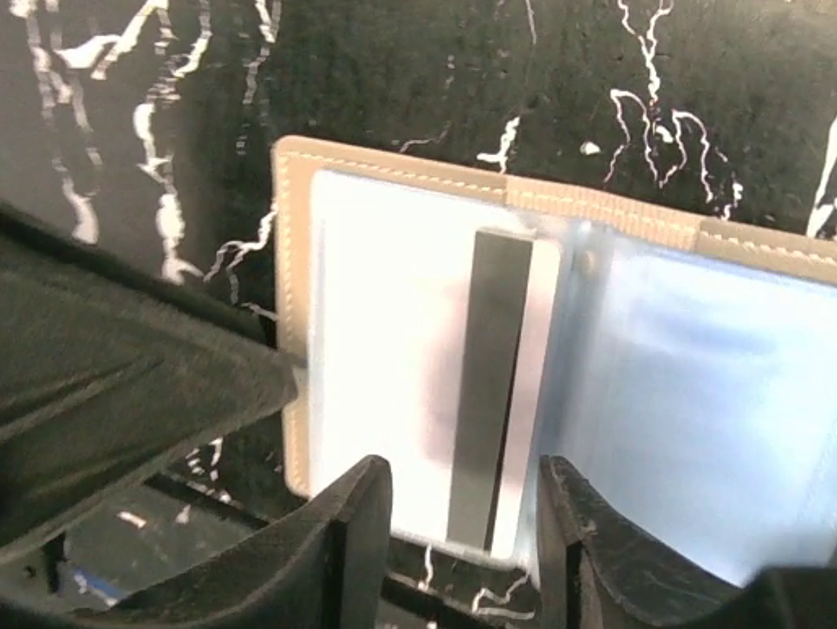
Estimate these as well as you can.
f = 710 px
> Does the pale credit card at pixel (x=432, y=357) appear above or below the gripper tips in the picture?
Above.
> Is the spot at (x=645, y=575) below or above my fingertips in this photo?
Below.
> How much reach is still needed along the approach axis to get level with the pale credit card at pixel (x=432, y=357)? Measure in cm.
3.2cm.
